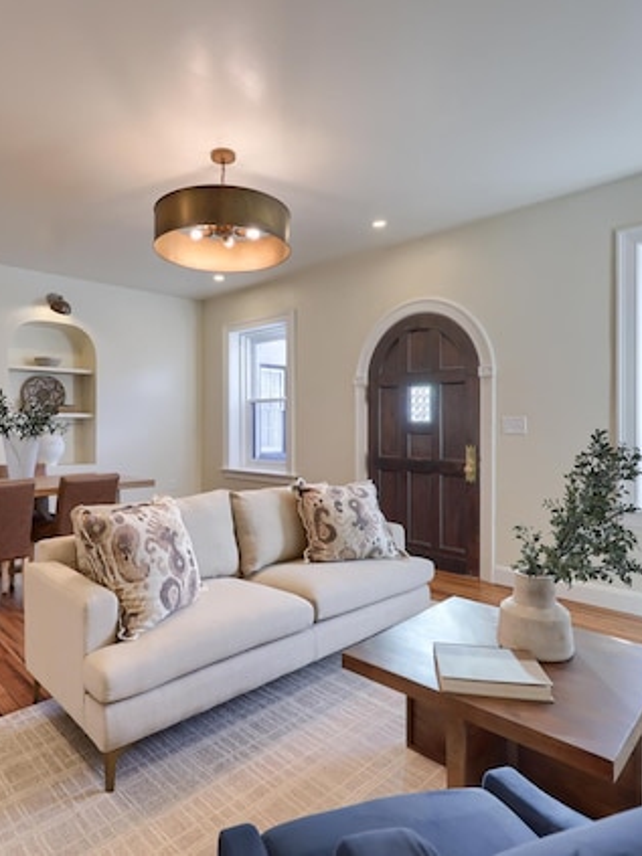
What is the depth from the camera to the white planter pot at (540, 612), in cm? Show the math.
Opposite edges: (541, 576), (541, 662)
True span across the view ~ 28.0 cm
Span in the image = 662 - 576 = 86 px
Focal length ~ 510 px
Distance from the camera = focal length * true span / span in the image = 510 * 28.0 / 86 = 166.0 cm
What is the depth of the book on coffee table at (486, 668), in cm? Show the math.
Opposite edges: (434, 667), (549, 678)
True span across the view ~ 33.0 cm
Span in the image = sqrt((549 - 434)**2 + (678 - 667)**2) = 116 px
Distance from the camera = focal length * true span / span in the image = 510 * 33.0 / 116 = 145.1 cm
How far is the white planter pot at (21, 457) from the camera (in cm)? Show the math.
Opposite edges: (17, 436), (17, 480)
True span across the view ~ 31.3 cm
Span in the image = 480 - 436 = 44 px
Distance from the camera = focal length * true span / span in the image = 510 * 31.3 / 44 = 362.8 cm
